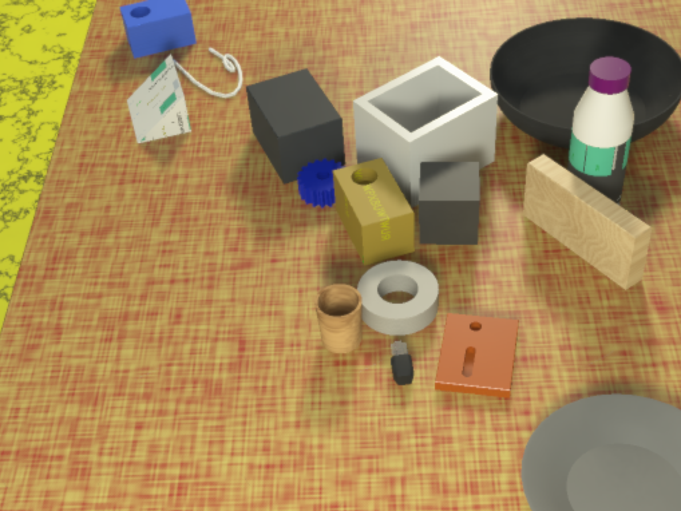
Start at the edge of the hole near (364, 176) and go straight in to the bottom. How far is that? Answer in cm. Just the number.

1.4

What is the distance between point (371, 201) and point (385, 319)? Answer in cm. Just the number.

10.9

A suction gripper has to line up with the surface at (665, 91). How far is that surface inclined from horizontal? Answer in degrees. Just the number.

49

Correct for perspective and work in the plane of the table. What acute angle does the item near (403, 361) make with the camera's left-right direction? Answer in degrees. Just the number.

84

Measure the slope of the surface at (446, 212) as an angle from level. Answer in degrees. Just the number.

90

